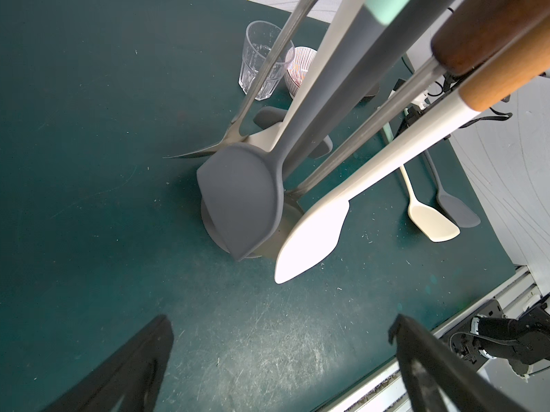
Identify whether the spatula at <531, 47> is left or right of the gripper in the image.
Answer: right
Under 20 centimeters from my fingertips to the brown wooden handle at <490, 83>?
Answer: yes
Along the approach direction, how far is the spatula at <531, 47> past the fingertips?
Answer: around 1.5 centimeters
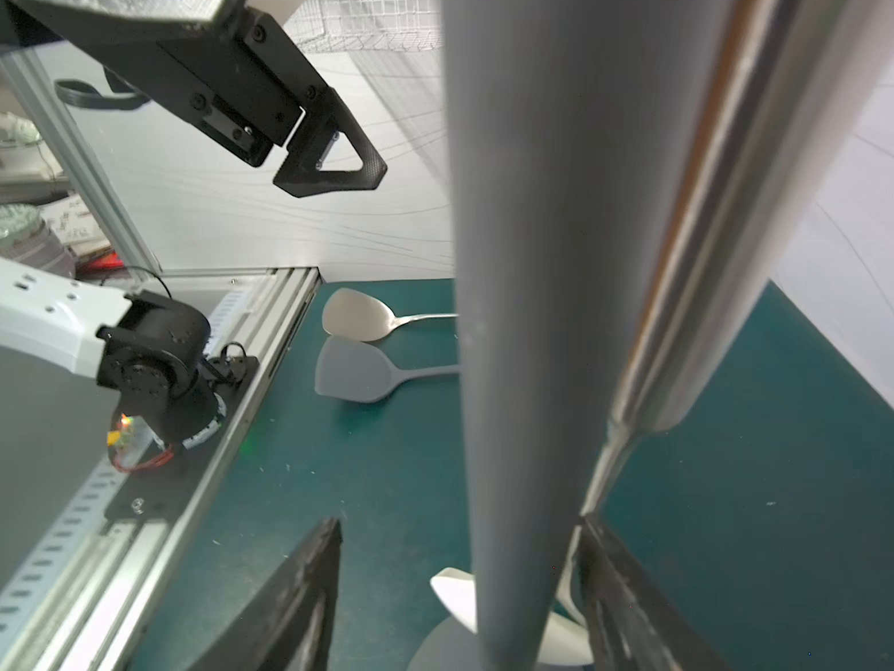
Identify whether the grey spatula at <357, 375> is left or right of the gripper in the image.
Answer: left
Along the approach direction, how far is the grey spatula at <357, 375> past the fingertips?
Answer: around 33.6 centimeters
